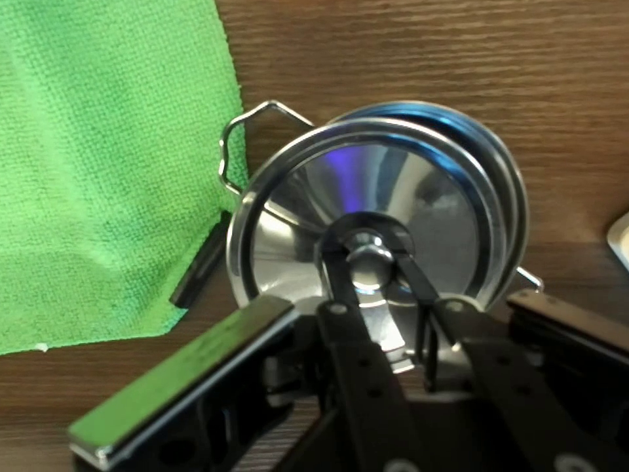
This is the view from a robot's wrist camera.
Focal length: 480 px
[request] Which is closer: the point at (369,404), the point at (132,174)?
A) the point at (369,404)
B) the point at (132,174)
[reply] A
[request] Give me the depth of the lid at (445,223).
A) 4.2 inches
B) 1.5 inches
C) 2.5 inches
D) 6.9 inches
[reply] D
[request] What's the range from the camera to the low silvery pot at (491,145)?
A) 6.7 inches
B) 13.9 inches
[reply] A
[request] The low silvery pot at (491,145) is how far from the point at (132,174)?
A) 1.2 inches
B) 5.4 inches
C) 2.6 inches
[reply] B
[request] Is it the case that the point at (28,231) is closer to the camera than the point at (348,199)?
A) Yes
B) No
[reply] B
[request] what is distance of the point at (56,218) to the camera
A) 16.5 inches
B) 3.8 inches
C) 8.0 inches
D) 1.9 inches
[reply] C
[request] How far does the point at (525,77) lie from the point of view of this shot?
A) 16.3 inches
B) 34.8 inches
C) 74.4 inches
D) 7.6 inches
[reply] D
